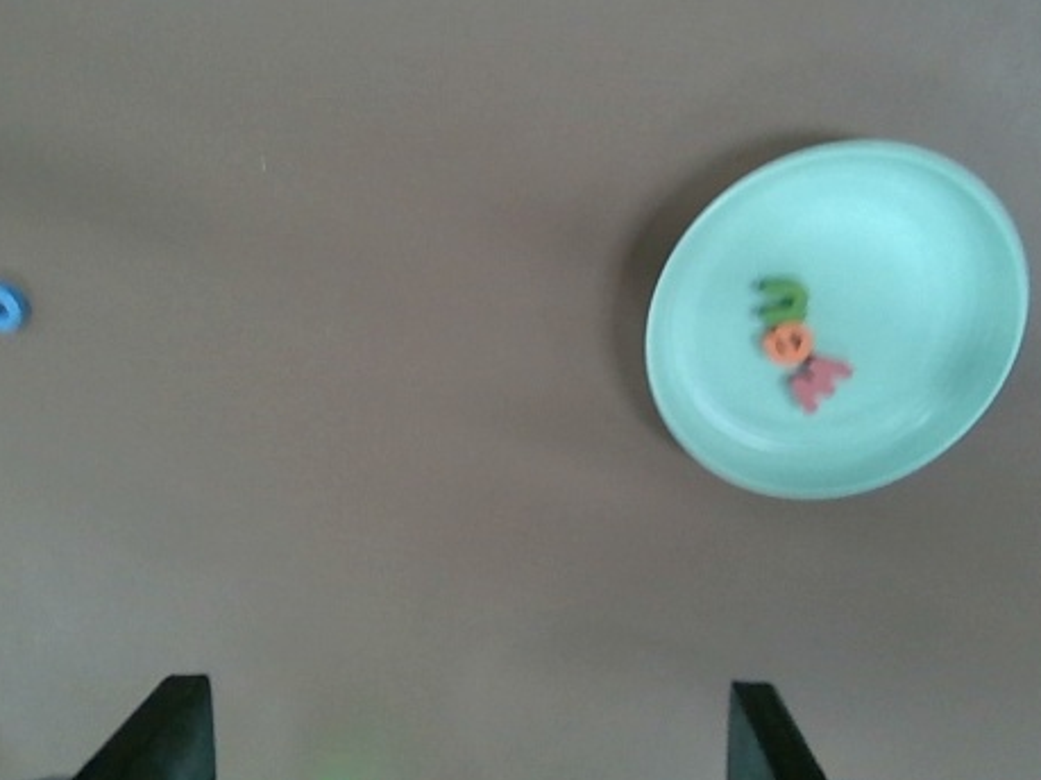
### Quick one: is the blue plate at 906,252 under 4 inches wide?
No

